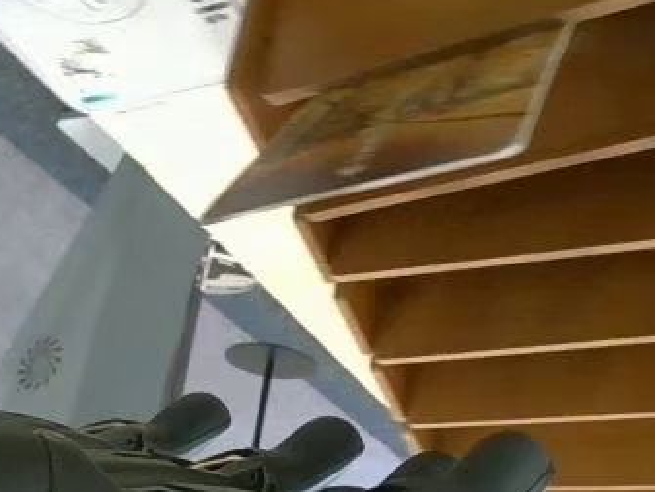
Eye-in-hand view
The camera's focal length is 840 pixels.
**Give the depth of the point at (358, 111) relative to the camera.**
About 0.159 metres.

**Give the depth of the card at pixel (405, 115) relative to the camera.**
About 0.145 metres.

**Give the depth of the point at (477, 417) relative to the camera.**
About 0.233 metres.

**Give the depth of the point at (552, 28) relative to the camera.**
About 0.159 metres.

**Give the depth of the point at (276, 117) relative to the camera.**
About 0.196 metres.

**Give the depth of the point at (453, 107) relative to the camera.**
About 0.138 metres.

